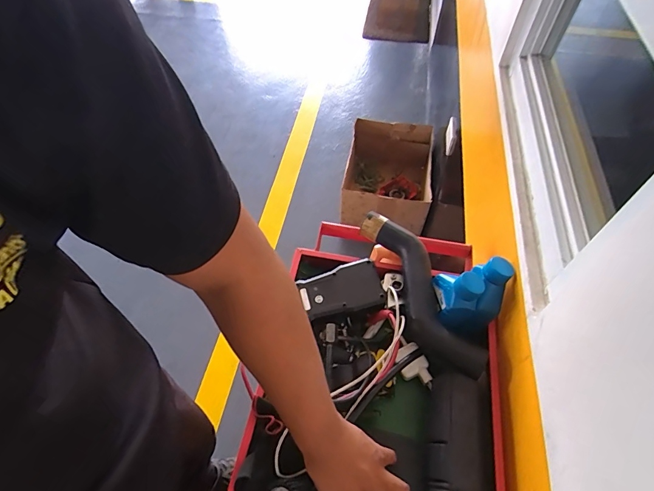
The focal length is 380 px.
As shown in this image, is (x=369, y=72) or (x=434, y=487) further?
(x=369, y=72)

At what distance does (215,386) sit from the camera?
1208 mm

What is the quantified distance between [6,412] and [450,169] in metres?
1.454

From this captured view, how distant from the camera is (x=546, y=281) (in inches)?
20.39

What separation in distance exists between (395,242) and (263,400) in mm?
325

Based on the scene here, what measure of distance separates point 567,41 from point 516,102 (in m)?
1.940

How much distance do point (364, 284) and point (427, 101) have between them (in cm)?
179.1

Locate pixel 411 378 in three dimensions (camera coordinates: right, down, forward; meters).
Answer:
(0.131, 0.206, 0.593)

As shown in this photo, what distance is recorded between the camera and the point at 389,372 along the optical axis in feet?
1.853

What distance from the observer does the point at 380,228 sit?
65.5 cm

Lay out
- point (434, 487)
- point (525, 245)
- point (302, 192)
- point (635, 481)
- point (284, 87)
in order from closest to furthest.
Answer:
point (635, 481) → point (434, 487) → point (525, 245) → point (302, 192) → point (284, 87)

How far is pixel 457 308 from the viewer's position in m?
0.559

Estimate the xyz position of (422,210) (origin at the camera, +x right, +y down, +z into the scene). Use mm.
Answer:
(353, -130, 1422)

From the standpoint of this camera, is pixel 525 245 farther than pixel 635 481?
Yes

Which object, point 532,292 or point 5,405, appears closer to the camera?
point 5,405

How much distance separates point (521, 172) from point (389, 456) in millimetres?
491

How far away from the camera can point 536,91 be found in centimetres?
64.6

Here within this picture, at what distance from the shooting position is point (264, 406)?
20.02 inches

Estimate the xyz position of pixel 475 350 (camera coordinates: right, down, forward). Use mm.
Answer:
(207, 148, 536)

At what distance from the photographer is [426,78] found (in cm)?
220.6

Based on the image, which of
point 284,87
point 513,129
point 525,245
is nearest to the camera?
point 525,245

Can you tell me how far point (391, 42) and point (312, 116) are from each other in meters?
0.815

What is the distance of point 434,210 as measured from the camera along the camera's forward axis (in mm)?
1398
